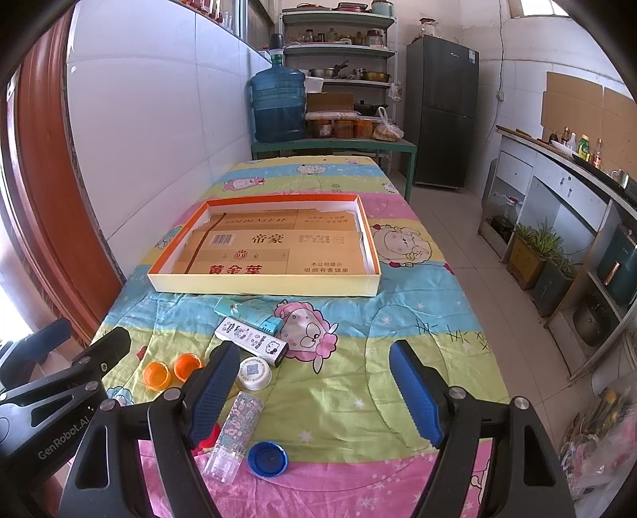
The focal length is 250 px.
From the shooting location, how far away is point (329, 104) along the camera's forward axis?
1026 mm

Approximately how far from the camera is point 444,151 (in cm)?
175.9

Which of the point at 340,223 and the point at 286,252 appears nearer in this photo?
the point at 286,252

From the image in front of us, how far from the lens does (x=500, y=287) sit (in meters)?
1.013

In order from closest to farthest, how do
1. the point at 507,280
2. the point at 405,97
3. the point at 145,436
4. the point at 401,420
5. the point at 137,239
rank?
the point at 145,436 < the point at 401,420 < the point at 137,239 < the point at 507,280 < the point at 405,97

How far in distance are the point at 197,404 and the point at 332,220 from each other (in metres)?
0.382

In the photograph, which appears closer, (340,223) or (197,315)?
(197,315)

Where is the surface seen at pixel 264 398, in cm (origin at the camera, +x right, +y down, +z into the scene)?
(-4.5, 10.6, 19.4)

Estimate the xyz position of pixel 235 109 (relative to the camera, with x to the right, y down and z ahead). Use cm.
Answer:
(-32.0, -67.0, 76.4)

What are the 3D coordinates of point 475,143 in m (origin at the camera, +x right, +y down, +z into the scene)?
(1.540, -1.308, 1.720)

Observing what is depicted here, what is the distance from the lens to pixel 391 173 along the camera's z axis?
225.0 cm

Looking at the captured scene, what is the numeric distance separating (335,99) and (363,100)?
4.013ft

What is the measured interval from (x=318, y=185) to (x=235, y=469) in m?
0.573

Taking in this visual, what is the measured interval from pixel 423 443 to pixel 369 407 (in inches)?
2.32

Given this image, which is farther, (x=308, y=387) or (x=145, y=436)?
(x=308, y=387)

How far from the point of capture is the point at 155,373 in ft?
0.653

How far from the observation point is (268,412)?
0.184 meters

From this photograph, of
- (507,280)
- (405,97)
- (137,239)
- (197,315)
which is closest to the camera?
(197,315)

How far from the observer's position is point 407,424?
17.0 centimetres

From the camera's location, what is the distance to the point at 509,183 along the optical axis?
100.1cm

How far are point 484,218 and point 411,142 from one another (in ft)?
3.290

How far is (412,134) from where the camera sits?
178.0 cm

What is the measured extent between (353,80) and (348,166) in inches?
63.43
